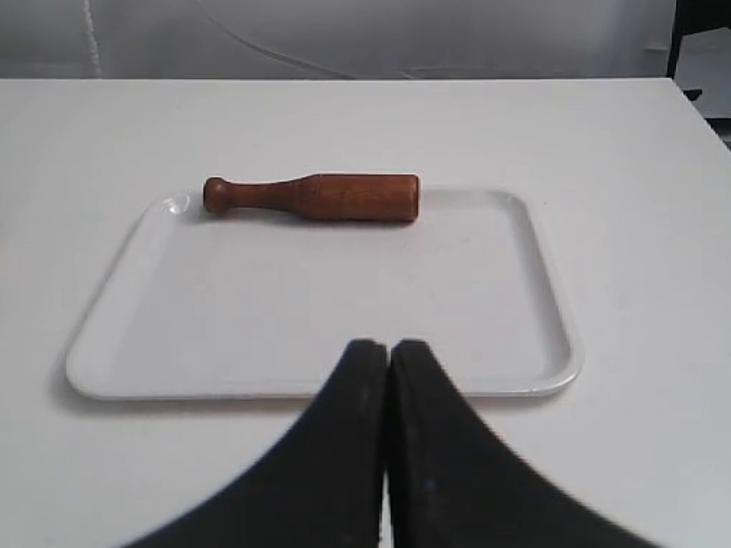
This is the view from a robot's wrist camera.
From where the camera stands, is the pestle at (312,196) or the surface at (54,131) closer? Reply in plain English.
Comparing the pestle at (312,196) and the surface at (54,131), the smaller distance from the camera belongs to the pestle at (312,196).
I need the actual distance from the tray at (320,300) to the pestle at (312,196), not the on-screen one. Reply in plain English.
The 3D distance between the tray at (320,300) and the pestle at (312,196) comes to 9 centimetres.
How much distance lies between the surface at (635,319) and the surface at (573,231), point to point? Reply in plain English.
The estimated distance from the surface at (573,231) to the surface at (635,319) is 9 centimetres.
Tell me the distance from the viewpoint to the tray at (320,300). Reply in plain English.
The tray at (320,300) sits 42 centimetres from the camera.
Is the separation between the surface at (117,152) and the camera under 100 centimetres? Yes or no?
Yes
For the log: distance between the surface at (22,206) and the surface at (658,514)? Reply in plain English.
The surface at (658,514) lies at a distance from the surface at (22,206) of about 45 centimetres.
